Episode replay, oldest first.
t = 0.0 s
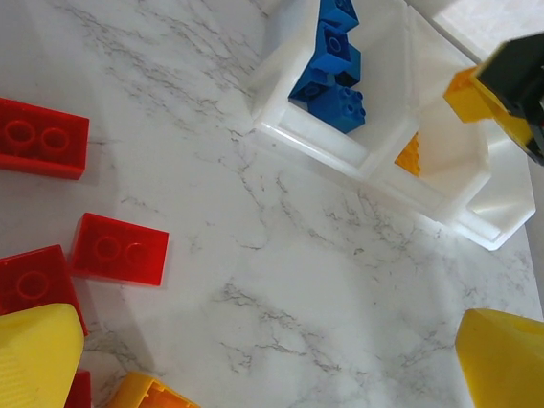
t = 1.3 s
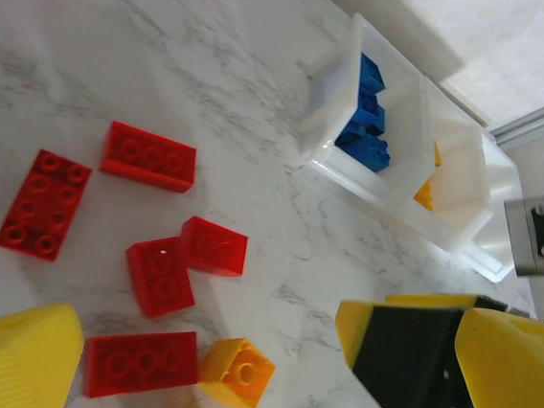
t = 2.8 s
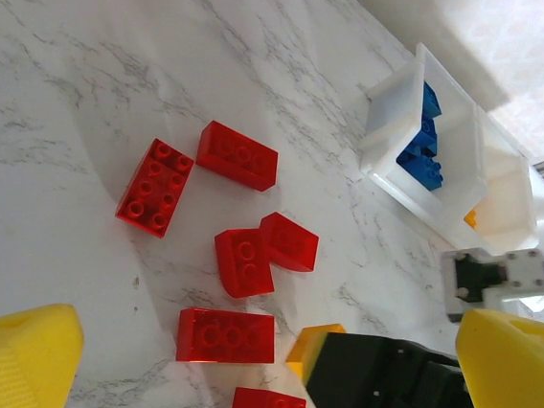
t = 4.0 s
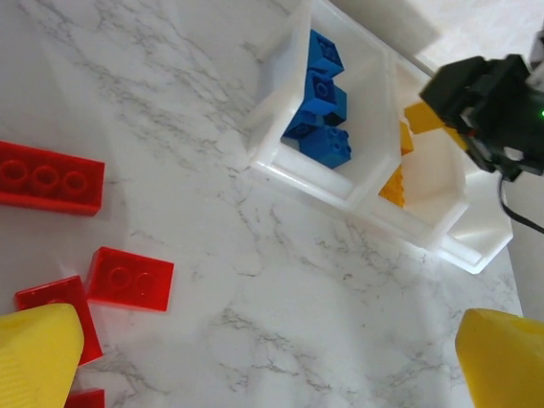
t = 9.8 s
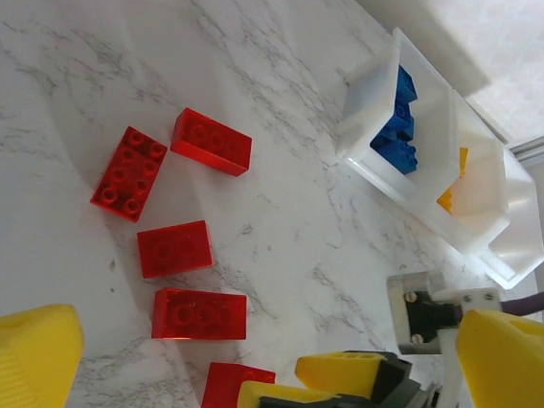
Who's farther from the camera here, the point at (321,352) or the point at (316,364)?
the point at (321,352)
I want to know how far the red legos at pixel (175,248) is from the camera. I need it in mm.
approximately 255 mm
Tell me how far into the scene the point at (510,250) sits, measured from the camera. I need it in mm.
approximately 568 mm
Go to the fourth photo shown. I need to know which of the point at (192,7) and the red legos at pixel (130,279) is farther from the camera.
the point at (192,7)
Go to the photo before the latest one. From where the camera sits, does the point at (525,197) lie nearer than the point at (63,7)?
no
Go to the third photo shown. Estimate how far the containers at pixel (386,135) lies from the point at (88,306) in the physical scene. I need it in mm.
approximately 323 mm
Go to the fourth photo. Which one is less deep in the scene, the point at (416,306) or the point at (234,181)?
the point at (234,181)
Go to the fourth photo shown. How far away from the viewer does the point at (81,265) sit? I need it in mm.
approximately 232 mm
